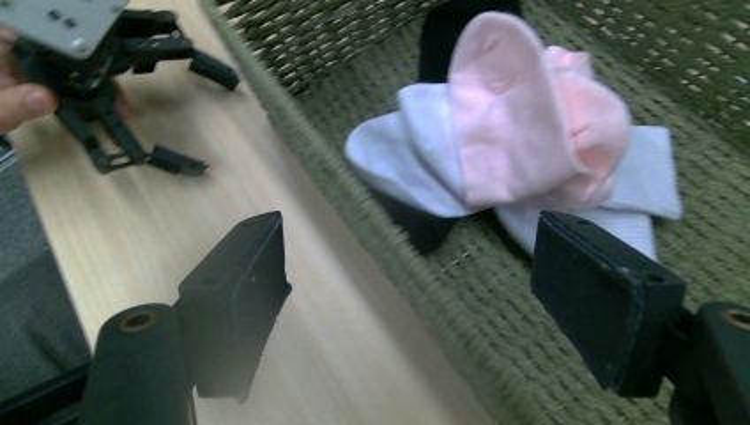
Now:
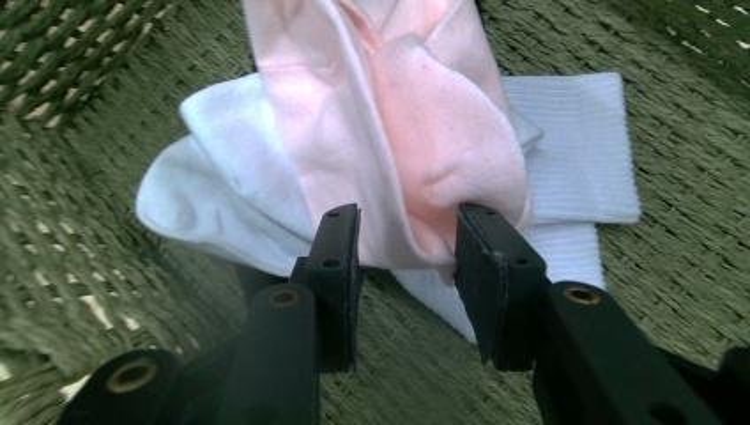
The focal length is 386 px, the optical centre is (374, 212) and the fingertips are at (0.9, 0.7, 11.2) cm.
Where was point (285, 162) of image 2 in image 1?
[452, 137]
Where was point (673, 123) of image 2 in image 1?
[703, 165]
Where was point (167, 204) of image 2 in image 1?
[361, 154]
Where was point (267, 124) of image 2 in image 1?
[444, 114]
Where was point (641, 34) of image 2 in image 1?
[681, 110]
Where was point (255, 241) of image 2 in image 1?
[413, 189]
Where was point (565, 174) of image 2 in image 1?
[630, 180]
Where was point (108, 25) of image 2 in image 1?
[332, 48]
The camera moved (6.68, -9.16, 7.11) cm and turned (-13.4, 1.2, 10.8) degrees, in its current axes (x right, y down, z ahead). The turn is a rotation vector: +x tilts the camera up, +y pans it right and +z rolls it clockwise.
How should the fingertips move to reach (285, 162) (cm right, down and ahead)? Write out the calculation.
In image 1: (452, 137)
Lens distortion: small
With the camera's turn undone = (452, 137) rotated by (13.4, -1.2, -10.8) degrees = (424, 24)
Disparity in x = 424 − 285 = 139 px
Pixels from centre = 424 − 374 = 50 px
Depth = (focal length × move right − pixels from centre × move ahead) ÷ disparity = (386 × 6.68 − 50 × 7.11) ÷ 139 = (2578.48 − 355.5) ÷ 139 = 2222.98 ÷ 139 = 16.0 cm
Right of the camera = (x − centre x) × depth ÷ focal length = (285 − 374) × 16.0 ÷ 386 = -3.7 cm
Down from the camera = (y − centre y) × depth ÷ focal length = (162 − 212) × 16.0 ÷ 386 = -2.1 cm
Offset = (right, down, depth) − fingertips = (-3.7, -2.1, 16.0) − (0.9, 0.7, 11.2) = (-4.6, -2.8, 4.8) cm
If I closed now, would that point be between the fingertips? no
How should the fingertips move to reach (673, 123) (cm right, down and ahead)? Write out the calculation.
In image 1: (703, 165)
Lens distortion: small
With the camera's turn undone = (703, 165) rotated by (13.4, -1.2, -10.8) degrees = (690, 5)
Disparity in y = 5 − 123 = -118 px
Pixels from centre = 5 − 212 = -207 px
Depth = (focal length × move down − pixels from centre × move ahead) ÷ disparity = (386 × (-9.16) − (-207) × 7.11) ÷ (-118) = (-3535.76 − (-1471.77)) ÷ (-118) = -2063.99 ÷ (-118) = 17.5 cm
Right of the camera ≈ 13.7 cm
Down from the camera ≈ -4.1 cm
Offset = (right, down, depth) − fingertips = (13.7, -4.1, 17.5) − (0.9, 0.7, 11.2) = (12.8, -4.8, 6.3) cm
If I closed now, would that point be between the fingertips? no
